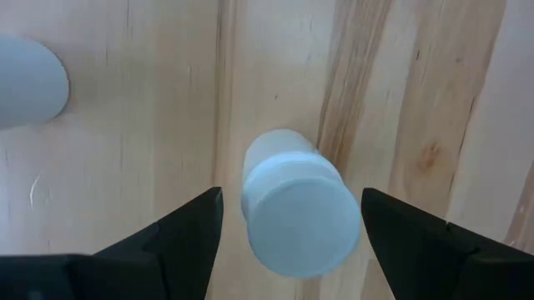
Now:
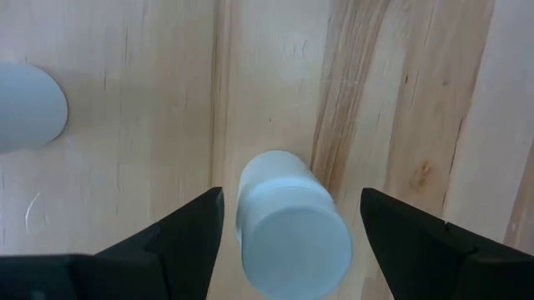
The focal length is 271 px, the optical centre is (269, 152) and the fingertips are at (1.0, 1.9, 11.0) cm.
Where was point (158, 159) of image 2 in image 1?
[162, 139]
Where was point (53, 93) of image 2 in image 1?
[54, 68]
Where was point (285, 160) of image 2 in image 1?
[292, 137]
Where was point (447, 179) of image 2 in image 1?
[456, 161]
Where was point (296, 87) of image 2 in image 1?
[303, 65]
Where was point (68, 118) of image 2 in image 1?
[70, 94]
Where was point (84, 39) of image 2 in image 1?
[85, 12]
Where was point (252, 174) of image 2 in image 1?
[256, 155]
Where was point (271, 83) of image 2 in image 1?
[277, 60]
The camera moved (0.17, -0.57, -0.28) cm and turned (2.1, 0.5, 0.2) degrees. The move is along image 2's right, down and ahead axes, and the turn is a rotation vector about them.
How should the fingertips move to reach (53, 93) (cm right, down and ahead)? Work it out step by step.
In image 1: (54, 68)
Lens distortion: small
Corrected for the turn = (54, 68) rotated by (-2.1, -0.5, -0.2) degrees = (52, 79)
Disparity in y = 79 - 93 = -14 px
Pixels from centre = 79 - 152 = -73 px
Depth = (focal length * move down - pixels from centre * move ahead) / disparity = (271 * (-0.57) - (-73) * (-0.28)) / (-14) = (-154.47 - 20.44) / (-14) = -174.91 / (-14) = 12.5 cm
Right of the camera = (x - centre x) * depth / focal length = (53 - 269) * 12.5 / 271 = -10.0 cm
Down from the camera = (y - centre y) * depth / focal length = (93 - 152) * 12.5 / 271 = -2.7 cm
From the fingertips = (right, down, depth) - fingertips = (-10.0, -2.7, 12.5) - (1.0, 1.9, 11.0) = (-11.0, -4.6, 1.5) cm
If I closed now, would that point be between the fingertips? no
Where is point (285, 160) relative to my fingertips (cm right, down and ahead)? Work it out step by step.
In image 1: (292, 137)
Lens distortion: small
Corrected for the turn = (292, 137) rotated by (-2.1, -0.5, -0.2) degrees = (290, 147)
Disparity in y = 147 - 160 = -13 px
Pixels from centre = 147 - 152 = -5 px
Depth = (focal length * move down - pixels from centre * move ahead) / disparity = (271 * (-0.57) - (-5) * (-0.28)) / (-13) = (-154.47 - 1.4) / (-13) = -155.87 / (-13) = 12.0 cm
Right of the camera = (x - centre x) * depth / focal length = (285 - 269) * 12.0 / 271 = 0.7 cm
Down from the camera = (y - centre y) * depth / focal length = (160 - 152) * 12.0 / 271 = 0.4 cm
From the fingertips = (right, down, depth) - fingertips = (0.7, 0.4, 12.0) - (1.0, 1.9, 11.0) = (-0.3, -1.5, 1.0) cm
If I closed now, would that point be between the fingertips? maybe
